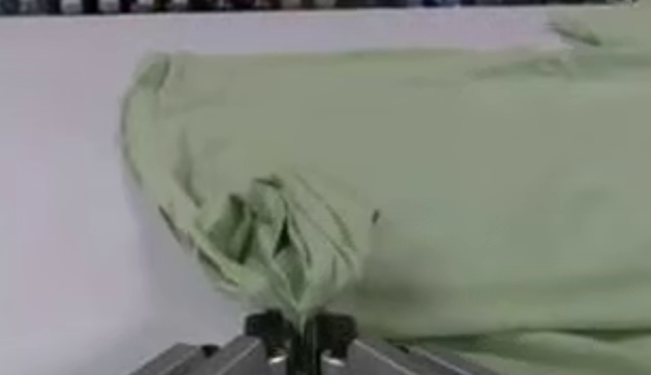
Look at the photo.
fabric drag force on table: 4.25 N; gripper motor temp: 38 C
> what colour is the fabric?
light green
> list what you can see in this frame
A large piece of fabric, a pale flat surface, the gripper's fingers at the bottom, and a dark cluttered strip along the top edge.
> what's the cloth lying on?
The cloth is lying on a flat, pale surface.
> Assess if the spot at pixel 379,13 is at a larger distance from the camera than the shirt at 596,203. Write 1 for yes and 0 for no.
1
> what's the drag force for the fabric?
The fabric's drag force on the table is 4.25 N.
